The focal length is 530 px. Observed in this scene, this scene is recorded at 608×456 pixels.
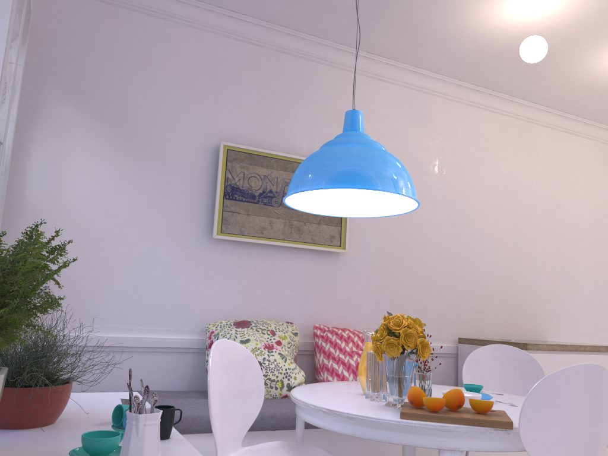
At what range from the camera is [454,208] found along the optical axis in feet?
14.0

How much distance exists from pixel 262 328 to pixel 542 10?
2658 mm

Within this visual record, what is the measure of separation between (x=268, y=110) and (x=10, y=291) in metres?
2.75

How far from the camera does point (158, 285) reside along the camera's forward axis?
316cm

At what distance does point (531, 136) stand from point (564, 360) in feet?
6.89

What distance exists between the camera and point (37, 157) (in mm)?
2960

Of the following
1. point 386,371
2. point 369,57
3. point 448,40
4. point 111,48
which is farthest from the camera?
point 369,57

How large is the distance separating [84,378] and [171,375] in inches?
18.9

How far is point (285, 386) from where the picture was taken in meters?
2.90

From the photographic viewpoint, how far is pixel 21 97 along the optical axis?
296cm

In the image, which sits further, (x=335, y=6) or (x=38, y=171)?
(x=335, y=6)

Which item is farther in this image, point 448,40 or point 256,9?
point 448,40

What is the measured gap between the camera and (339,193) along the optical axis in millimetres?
2454

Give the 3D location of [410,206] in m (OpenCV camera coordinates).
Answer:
(0.46, -0.09, 2.26)

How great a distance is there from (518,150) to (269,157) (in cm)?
243

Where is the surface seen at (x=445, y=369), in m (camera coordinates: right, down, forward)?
(1.07, 1.07, 4.01)

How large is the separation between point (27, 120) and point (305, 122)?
1759 mm

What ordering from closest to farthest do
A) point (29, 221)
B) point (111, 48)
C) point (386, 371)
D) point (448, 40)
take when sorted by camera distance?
1. point (386, 371)
2. point (29, 221)
3. point (111, 48)
4. point (448, 40)

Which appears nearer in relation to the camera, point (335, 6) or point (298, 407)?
point (298, 407)

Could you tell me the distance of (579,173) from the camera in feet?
16.4

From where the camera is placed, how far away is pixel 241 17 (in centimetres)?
356

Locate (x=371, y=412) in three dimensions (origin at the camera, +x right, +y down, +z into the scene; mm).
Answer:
(234, 635, 1815)

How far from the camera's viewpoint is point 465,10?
11.1ft
